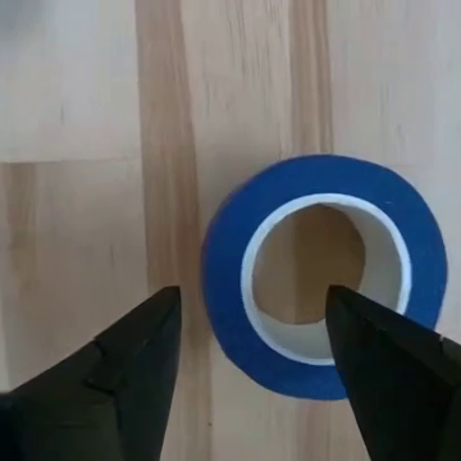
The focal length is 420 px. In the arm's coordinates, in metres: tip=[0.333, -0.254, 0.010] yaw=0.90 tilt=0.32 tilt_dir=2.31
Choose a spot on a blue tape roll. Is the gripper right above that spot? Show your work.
Blue tape roll: pixel (279, 352)
Spot straight below the gripper: (260, 300)
Offset right in the picture: about 0.004 m
Offset up in the picture: about -0.011 m
Picture right, in the arm's axes = (cos(yaw), sin(yaw)) = (cos(0.90), sin(0.90)) = (0.622, 0.783)
Picture up, in the arm's axes = (-sin(yaw), cos(yaw)) = (-0.783, 0.622)
Move = offset right * picture right + offset up * picture up = 0.004 * (0.622, 0.783) + (-0.011) * (-0.783, 0.622) = (0.011, -0.004) m
New position = tip + move = (0.333, -0.254) + (0.011, -0.004) = (0.344, -0.258) m
Distance to move = sqrt(0.011^2 + (-0.004)^2) = 0.012 m
Lined up (within 0.02 m)? 0.012 < 0.02, so yes
